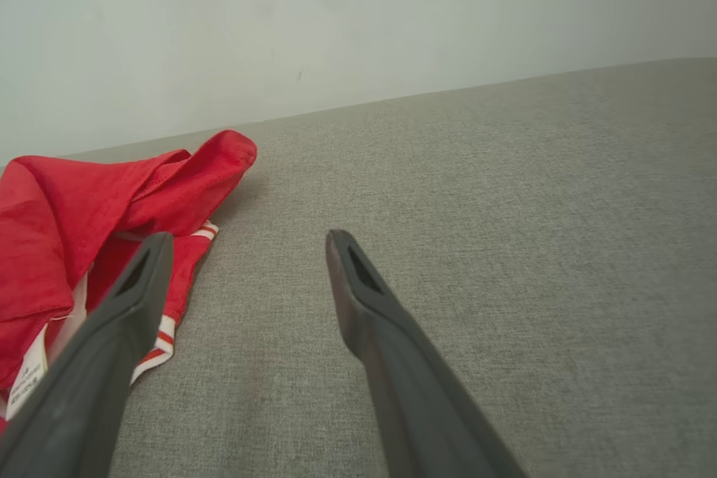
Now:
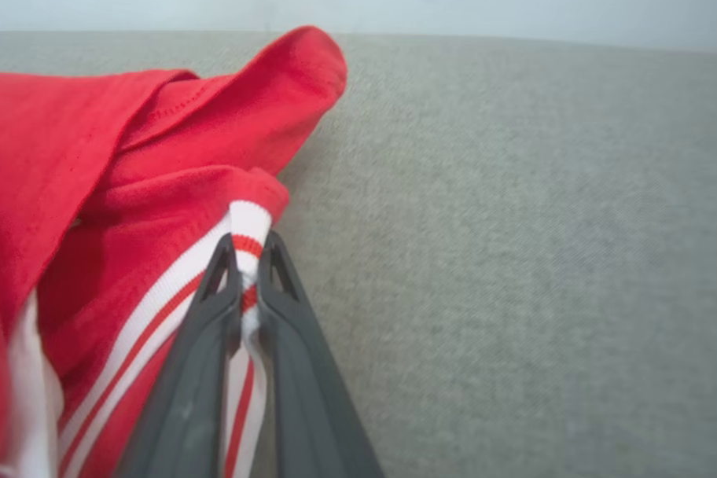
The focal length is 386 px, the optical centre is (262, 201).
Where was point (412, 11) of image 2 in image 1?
[343, 94]
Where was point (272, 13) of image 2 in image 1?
[247, 117]
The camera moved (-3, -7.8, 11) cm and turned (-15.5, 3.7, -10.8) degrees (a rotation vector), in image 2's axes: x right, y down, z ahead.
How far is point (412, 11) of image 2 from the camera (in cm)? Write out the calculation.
Match in image 1: (343, 94)
Lens distortion: small
Corrected for the turn = (343, 94) rotated by (15.5, -3.7, 10.8) degrees = (356, -10)
Parallax in x = 356 - 412 = -56 px
Pixels from centre = 356 - 262 = 94 px
Depth = (focal length × move right - pixels from centre × move ahead) / parallax = (386 × (-3) - 94 × 11) / (-56) = (-1158 - 1034) / (-56) = -2192 / (-56) = 39.1 cm
